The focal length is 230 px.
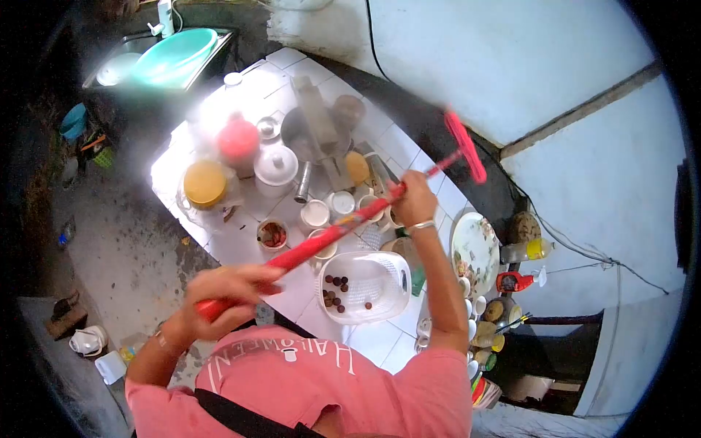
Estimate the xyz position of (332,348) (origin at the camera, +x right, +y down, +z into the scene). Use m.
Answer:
(-0.022, 0.174, 0.259)

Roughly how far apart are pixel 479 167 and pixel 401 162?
359mm

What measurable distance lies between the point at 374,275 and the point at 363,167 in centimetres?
30.7

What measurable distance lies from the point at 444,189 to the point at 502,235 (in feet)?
1.40

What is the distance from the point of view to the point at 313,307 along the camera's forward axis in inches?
21.28

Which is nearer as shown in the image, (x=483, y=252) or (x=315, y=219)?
(x=315, y=219)

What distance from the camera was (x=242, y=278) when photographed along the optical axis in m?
0.19

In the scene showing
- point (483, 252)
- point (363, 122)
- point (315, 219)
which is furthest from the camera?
point (483, 252)

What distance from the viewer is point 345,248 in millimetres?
607

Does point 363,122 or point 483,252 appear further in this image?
point 483,252

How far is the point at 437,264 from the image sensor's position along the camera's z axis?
1.197ft

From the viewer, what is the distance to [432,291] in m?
0.37

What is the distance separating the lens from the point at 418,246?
383mm

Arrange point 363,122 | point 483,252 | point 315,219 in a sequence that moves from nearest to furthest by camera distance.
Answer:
point 315,219
point 363,122
point 483,252

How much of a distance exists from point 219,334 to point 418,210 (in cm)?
35.0

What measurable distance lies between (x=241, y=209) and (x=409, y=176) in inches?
16.24

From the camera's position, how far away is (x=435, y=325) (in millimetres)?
349

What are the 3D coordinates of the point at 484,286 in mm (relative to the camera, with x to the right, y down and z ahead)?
(561, 289, 775)

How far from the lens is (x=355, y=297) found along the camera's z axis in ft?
1.90

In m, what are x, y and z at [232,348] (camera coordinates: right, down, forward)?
(-0.144, 0.162, 0.214)

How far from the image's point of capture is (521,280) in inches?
27.86

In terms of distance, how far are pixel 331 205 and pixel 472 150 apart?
2.116ft
